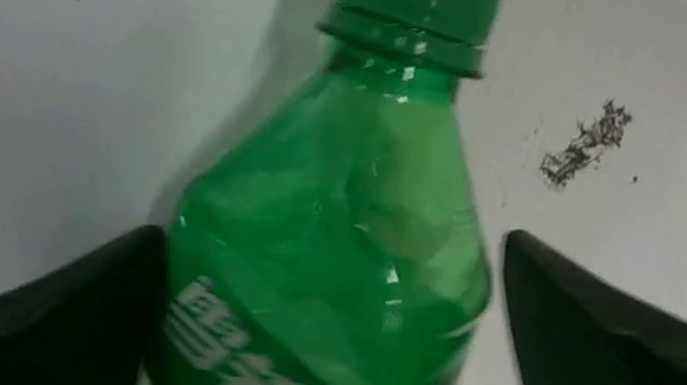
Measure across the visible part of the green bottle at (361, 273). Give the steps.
True size ≈ 5.9 cm
Edge pixels: (170, 235), (486, 299)
Size in the image = sqrt((486 - 170)^2 + (299 - 235)^2) = 322 px
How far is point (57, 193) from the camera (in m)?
0.141
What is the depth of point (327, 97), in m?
0.114
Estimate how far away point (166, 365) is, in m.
0.118
